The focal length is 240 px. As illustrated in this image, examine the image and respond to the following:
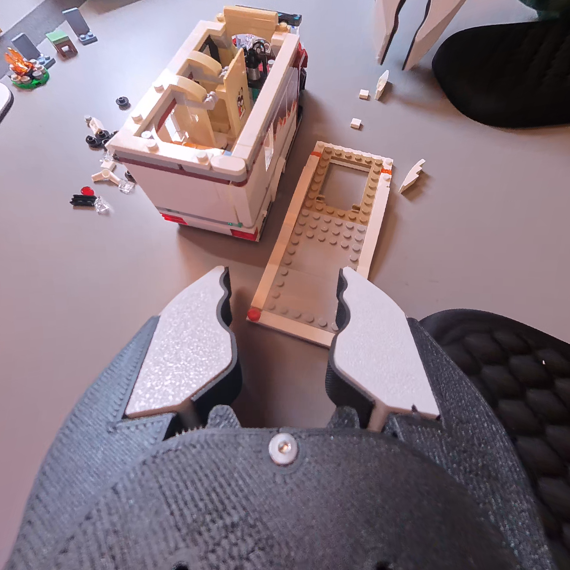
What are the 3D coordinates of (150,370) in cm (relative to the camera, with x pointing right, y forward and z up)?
(-3.9, 7.0, -2.5)

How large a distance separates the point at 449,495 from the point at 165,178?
0.150 m

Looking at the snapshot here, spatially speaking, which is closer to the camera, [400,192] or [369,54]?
[400,192]

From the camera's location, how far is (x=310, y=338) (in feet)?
0.453

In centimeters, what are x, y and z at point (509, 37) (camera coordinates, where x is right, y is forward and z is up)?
(21.7, 23.1, 23.9)

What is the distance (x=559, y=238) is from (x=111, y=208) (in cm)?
32.7

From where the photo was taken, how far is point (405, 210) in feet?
0.591

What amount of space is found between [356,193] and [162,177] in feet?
0.441

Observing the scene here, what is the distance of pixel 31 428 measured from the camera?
12.6 cm

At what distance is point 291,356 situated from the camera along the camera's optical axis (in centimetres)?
14.1

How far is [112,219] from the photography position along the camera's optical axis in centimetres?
17.4

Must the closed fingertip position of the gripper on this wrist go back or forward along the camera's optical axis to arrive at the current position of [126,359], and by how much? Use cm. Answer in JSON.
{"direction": "back", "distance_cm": 7.1}

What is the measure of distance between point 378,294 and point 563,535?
12.2 cm

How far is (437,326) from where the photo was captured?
132 millimetres

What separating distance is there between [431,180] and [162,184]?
0.640ft

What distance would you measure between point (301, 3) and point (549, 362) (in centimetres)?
43.0

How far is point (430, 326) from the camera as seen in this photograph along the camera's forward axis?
13.4 cm

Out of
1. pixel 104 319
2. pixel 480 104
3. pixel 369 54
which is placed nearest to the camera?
pixel 104 319

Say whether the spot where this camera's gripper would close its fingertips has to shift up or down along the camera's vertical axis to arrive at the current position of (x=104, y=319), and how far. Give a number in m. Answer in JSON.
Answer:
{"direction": "down", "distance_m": 0.031}

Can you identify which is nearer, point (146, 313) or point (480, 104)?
point (146, 313)

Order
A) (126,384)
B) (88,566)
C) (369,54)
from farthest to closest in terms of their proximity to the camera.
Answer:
(369,54) > (126,384) > (88,566)

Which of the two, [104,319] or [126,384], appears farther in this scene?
[104,319]

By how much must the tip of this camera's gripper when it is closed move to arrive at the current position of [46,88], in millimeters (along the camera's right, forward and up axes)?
(-226, 83, 178)

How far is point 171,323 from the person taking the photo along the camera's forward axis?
0.087 metres

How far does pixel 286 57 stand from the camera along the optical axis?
13.5 cm

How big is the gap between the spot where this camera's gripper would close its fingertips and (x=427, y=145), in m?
0.176

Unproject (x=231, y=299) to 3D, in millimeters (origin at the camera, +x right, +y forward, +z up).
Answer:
(-34, 153, -9)
